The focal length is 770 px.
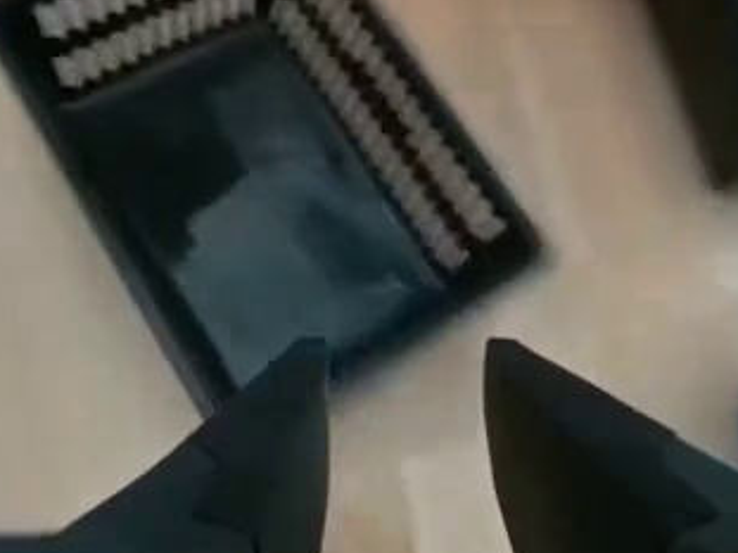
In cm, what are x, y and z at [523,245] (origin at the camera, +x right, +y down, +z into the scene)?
(4.8, -1.0, 24.3)

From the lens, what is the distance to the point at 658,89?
0.331 m

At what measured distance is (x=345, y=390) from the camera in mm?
254

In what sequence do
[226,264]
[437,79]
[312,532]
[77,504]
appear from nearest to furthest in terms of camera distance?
1. [312,532]
2. [77,504]
3. [226,264]
4. [437,79]

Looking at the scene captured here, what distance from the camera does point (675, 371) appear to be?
0.289 meters

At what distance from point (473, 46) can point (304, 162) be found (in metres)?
0.092

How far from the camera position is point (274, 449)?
0.239 ft

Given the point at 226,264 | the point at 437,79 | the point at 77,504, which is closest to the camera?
the point at 77,504

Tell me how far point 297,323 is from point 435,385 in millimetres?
52

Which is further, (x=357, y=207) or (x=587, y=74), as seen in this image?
(x=587, y=74)

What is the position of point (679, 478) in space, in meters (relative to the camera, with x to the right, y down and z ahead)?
(0.028, 0.018, 0.070)

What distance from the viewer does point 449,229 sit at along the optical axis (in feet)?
0.889

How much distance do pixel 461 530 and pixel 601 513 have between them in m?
0.192

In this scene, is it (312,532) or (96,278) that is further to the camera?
(96,278)

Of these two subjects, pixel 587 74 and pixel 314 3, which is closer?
pixel 314 3

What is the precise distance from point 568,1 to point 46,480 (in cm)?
28.1

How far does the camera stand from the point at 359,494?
0.827 ft

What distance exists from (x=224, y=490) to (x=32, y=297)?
0.209 m

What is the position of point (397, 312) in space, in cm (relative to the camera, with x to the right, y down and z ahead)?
(1.0, 1.2, 27.3)

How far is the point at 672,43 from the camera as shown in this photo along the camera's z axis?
0.323 m

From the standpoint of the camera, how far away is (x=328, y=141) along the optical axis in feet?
0.950

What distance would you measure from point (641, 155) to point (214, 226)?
17.6 cm

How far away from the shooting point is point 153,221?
0.265 meters
